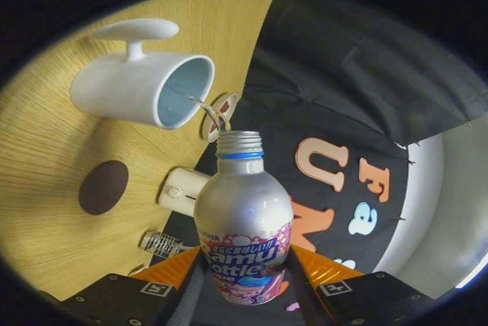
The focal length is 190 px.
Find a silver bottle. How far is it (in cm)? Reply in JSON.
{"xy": [243, 212], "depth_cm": 9.9}
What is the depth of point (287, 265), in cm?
12.9
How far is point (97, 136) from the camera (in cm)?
15.0
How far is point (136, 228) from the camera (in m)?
0.368
